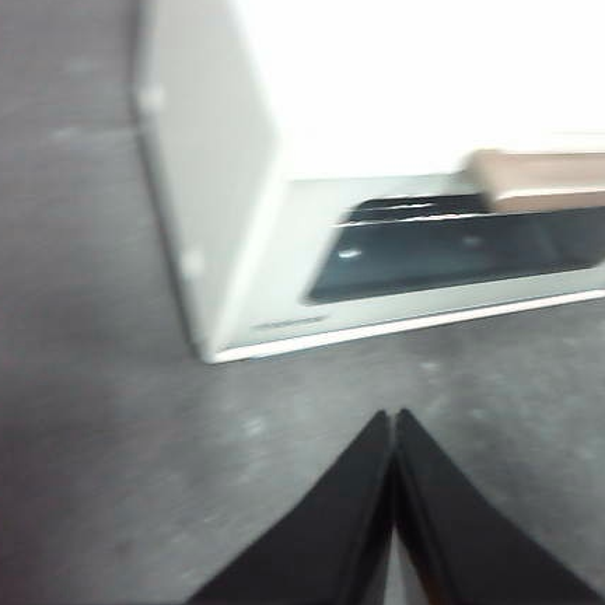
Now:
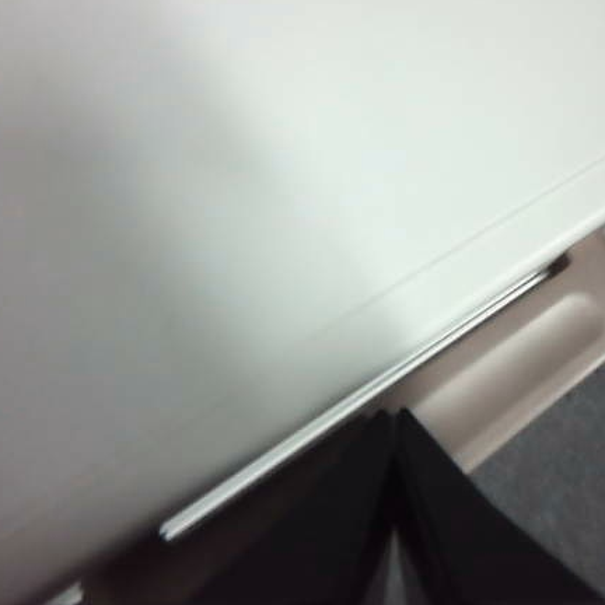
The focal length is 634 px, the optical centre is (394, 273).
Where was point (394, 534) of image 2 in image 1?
on the gripper
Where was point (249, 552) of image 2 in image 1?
on the gripper
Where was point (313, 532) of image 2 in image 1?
on the gripper
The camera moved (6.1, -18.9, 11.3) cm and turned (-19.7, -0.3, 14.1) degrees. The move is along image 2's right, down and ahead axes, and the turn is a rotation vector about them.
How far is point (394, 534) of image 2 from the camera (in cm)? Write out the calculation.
Match in image 1: it moves with the camera, so can't triangulate
Depth by eye: about 11.2 cm
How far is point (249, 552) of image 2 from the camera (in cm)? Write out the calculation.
Match in image 1: it moves with the camera, so can't triangulate
Depth by eye: about 7.6 cm
